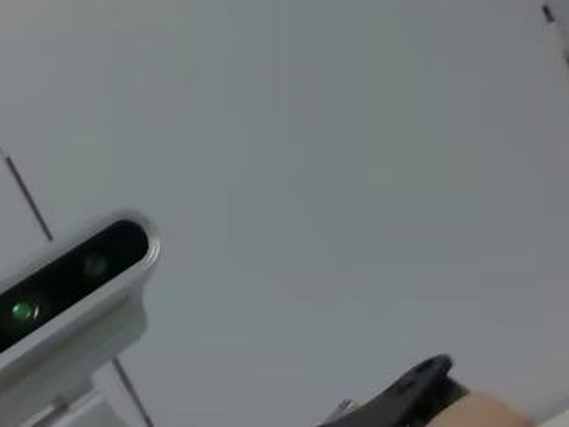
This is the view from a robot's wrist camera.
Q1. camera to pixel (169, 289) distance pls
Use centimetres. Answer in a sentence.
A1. Seen from the camera, pixel (169, 289) lies at a depth of 78 cm.

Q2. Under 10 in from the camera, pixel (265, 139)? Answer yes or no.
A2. No.

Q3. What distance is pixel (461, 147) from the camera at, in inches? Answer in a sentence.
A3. Looking through the camera, pixel (461, 147) is about 32 in away.

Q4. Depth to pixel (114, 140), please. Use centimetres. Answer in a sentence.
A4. In this image, the depth of pixel (114, 140) is roughly 76 cm.

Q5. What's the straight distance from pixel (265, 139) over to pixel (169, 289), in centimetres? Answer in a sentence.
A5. Measured in 3D, the distance from pixel (265, 139) to pixel (169, 289) is 13 cm.

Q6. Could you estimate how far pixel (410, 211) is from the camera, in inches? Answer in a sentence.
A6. The z-distance from the camera to pixel (410, 211) is 32 in.

